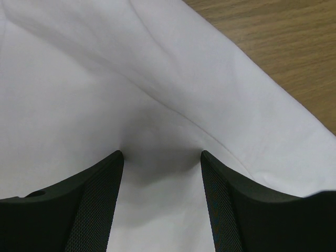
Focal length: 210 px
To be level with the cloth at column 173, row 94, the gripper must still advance 3.4 cm.
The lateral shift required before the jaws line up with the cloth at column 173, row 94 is 0.9 cm right.
